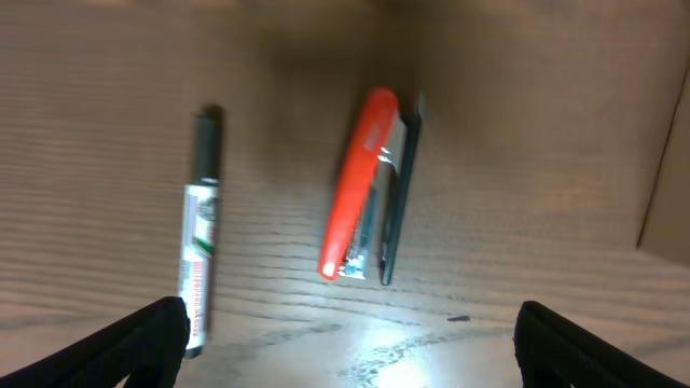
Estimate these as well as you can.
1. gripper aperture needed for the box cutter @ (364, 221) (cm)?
Looks like 3.7 cm.
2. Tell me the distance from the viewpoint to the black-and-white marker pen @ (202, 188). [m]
Roughly 0.185 m.
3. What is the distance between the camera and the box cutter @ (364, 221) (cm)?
Approximately 18.6 cm.
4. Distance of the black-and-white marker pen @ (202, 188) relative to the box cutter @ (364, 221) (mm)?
88 mm
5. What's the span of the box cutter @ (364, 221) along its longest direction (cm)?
around 9.9 cm
